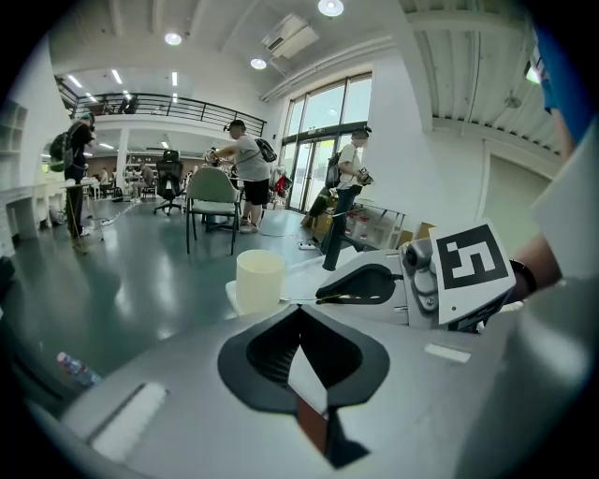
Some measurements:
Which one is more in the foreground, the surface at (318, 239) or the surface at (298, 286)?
The surface at (298, 286).

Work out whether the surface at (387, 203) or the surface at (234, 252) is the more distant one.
The surface at (387, 203).

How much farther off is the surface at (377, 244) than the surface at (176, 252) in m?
Roughly 1.2 meters.

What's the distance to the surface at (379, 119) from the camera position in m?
Roughly 2.1 meters.

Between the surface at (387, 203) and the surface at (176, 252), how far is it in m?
Roughly 3.2 meters.

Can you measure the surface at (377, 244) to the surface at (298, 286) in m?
Roughly 2.5 meters.

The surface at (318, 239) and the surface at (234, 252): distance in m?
Roughly 1.4 meters.

